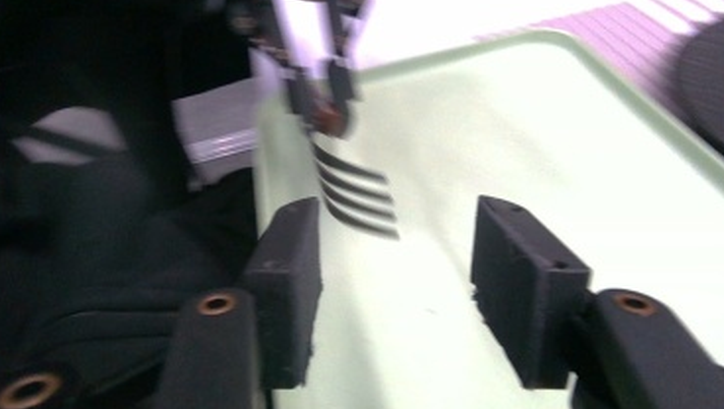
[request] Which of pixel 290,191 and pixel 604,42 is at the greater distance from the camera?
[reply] Pixel 604,42
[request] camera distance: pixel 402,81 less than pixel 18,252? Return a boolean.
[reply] False
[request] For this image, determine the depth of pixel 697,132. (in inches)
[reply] 10.7 in
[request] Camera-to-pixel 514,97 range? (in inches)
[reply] 12.7 in
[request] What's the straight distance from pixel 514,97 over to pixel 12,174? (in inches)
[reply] 14.4 in
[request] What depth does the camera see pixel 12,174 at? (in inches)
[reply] 11.6 in
